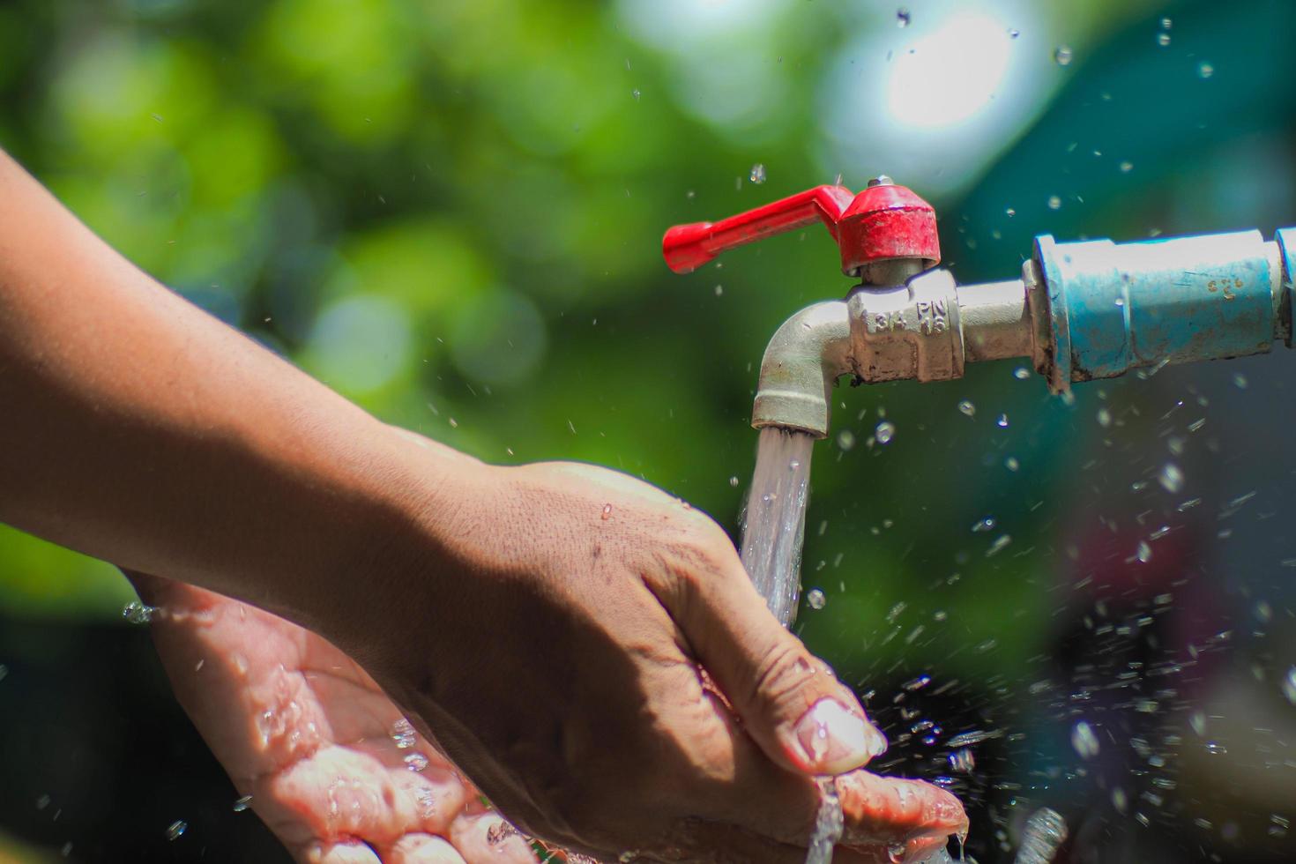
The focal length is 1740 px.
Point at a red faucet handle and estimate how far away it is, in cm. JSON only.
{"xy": [837, 210], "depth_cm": 57.8}
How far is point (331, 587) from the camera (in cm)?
53.7
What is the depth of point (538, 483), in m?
0.55
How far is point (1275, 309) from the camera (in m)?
0.54
